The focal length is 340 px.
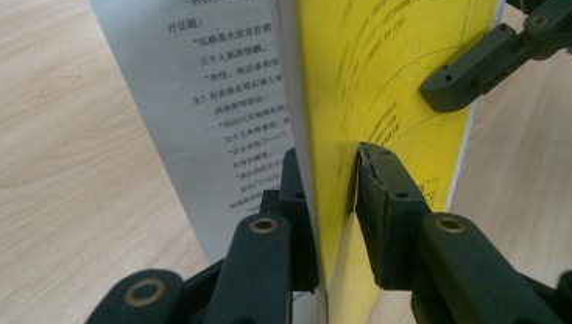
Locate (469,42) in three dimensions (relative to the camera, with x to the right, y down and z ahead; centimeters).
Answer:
(8.0, -5.2, 14.0)

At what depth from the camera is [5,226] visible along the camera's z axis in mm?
205

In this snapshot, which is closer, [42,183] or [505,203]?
[42,183]

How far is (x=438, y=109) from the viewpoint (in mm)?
139

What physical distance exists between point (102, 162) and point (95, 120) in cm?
3.7

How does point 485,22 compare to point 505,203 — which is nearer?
point 485,22

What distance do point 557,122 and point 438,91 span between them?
31.7cm

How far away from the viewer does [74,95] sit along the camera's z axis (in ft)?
0.846

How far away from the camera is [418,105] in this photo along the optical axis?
137 millimetres

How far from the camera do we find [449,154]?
0.179 m

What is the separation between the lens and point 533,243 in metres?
0.264

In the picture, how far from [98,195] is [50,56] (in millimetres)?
133

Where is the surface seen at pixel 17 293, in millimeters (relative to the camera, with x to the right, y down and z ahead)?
(-144, 71, 190)

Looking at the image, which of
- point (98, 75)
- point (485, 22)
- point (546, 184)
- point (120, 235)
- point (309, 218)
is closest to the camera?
point (309, 218)

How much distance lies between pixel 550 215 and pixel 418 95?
24.2 centimetres

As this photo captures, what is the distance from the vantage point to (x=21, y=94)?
251 mm

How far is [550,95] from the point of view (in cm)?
37.0

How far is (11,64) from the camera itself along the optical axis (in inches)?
10.33

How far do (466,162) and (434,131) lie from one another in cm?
16.3

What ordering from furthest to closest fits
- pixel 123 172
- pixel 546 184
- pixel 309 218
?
pixel 546 184 → pixel 123 172 → pixel 309 218

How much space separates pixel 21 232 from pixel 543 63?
0.542m

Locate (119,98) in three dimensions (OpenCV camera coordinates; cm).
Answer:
(-12.8, -4.9, 26.4)

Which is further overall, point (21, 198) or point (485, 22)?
point (21, 198)
